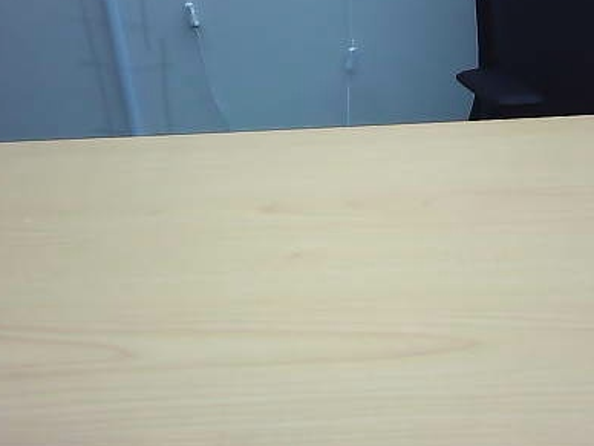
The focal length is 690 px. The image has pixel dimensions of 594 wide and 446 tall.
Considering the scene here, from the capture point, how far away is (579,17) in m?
1.347

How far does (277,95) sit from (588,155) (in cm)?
133.5

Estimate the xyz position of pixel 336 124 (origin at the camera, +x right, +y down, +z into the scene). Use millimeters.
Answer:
(106, -267, 1888)

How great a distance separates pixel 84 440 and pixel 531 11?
1264 millimetres

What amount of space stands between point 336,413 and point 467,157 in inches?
13.50

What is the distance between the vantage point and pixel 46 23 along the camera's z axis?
1843 mm

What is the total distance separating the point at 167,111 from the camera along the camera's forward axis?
192.1cm

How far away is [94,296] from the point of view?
0.459 meters

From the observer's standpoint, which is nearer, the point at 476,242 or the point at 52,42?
the point at 476,242

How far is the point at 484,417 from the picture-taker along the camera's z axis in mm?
328

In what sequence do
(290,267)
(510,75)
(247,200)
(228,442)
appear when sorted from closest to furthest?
1. (228,442)
2. (290,267)
3. (247,200)
4. (510,75)

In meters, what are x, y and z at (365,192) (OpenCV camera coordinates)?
(0.056, -0.025, 0.569)

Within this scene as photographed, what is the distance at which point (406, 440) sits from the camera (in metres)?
0.321

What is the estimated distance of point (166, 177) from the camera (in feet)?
2.082

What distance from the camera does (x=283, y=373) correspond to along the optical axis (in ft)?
1.223

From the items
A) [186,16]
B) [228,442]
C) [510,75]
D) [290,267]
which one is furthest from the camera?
[186,16]

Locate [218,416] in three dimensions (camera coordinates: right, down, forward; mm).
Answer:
(-39, 95, 348)

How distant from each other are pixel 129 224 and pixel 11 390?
192 millimetres

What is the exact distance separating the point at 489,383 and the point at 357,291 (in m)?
0.113

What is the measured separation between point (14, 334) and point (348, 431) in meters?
0.219

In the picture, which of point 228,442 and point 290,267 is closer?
point 228,442

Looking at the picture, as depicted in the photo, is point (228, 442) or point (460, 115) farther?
point (460, 115)

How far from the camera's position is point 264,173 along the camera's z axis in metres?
0.620
